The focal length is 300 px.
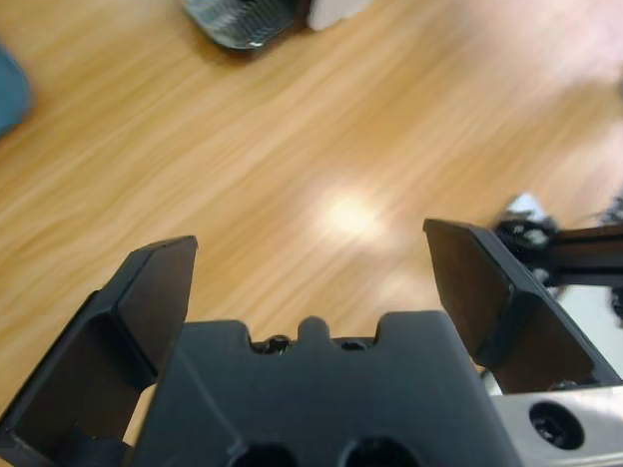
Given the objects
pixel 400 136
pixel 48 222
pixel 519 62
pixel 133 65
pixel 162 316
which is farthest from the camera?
pixel 519 62

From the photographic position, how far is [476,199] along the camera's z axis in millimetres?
342

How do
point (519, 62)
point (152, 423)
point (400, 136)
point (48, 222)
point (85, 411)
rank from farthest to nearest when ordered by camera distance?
point (519, 62) → point (400, 136) → point (48, 222) → point (85, 411) → point (152, 423)

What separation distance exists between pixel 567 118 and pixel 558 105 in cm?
2.1

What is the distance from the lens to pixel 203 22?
260 millimetres

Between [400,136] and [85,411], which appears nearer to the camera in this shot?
[85,411]

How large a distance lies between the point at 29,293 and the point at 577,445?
0.333 m

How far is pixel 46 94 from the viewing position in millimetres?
251

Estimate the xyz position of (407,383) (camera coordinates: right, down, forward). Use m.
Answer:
(0.015, 0.024, 0.045)

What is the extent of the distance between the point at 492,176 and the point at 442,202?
7.6cm

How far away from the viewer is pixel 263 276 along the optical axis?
280mm

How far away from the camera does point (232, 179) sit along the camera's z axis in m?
0.281

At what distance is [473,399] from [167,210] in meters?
0.274

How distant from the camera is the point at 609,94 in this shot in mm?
412

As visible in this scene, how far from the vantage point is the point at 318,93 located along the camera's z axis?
308 mm

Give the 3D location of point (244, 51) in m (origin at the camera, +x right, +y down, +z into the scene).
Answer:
(-0.059, -0.158, 0.271)

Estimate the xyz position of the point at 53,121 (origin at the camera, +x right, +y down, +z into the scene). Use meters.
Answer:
(-0.213, -0.093, 0.251)

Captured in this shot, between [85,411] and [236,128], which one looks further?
[236,128]

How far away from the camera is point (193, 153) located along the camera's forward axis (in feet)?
0.902

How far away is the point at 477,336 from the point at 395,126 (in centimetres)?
28.5

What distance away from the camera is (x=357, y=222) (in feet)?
1.004

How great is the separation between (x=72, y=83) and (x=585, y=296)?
59.5 cm

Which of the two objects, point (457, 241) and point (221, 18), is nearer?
point (457, 241)
